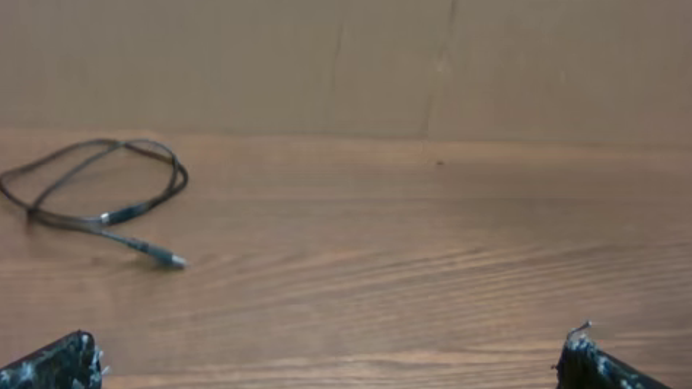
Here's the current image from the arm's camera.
What's the spatial distance between the surface at (480, 26) and the surface at (414, 217)?
Answer: roughly 0.294 metres
From this vantage point, how far off is the surface at (337, 156)?
Answer: roughly 0.617 metres
camera to the surface at (414, 217) distance pls
Answer: roughly 0.519 metres
Please tell me the depth of the surface at (497, 217) as seen from the camera.
Answer: roughly 0.544 metres
Let me know the depth of the surface at (107, 300).
Answer: roughly 0.358 metres
How far away does the surface at (589, 334) sit from the point where this was shot?
Answer: roughly 0.403 metres
From this vantage point, how far off is the surface at (480, 26)?
Answer: roughly 0.635 metres
In this photo, does the surface at (334, 303) lie less than 0.2 metres from the point the shot was taken from? (yes/no)
Answer: no
